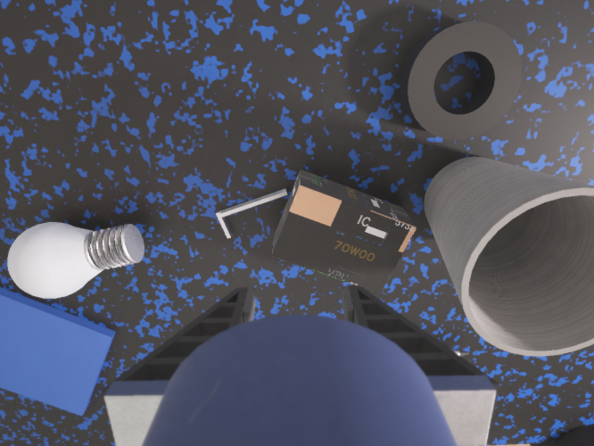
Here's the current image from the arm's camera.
What's the as-the-crow-flies distance from the box seen at (342, 232) to the spot at pixel (338, 180), in centimetres? Reply in plain English.
In the real scene, the box seen at (342, 232) and the spot at pixel (338, 180) are separated by 4.1 centimetres, point to point.
What's the distance from my viewpoint to the box seen at (342, 232), in centimetres? Reply in plain English.
The camera is separated from the box seen at (342, 232) by 23.3 centimetres.
From the camera's point of view, how much farther is the tile seen at (39, 351) than the cup seen at (531, 259), in centimetres? Reply in plain English.
Seen from the camera, the tile seen at (39, 351) lies further off than the cup seen at (531, 259) by about 7.8 centimetres.
What distance separates the spot at pixel (39, 58) from the camera, in centimetres? Reply in plain English.
The spot at pixel (39, 58) is at a depth of 23.2 centimetres.
Report the point-to-point distance between the cup seen at (531, 259) and the hex key seen at (244, 207). (Unit: centimetres) Reply in plain English.
The hex key seen at (244, 207) lies at a distance from the cup seen at (531, 259) of about 17.3 centimetres.
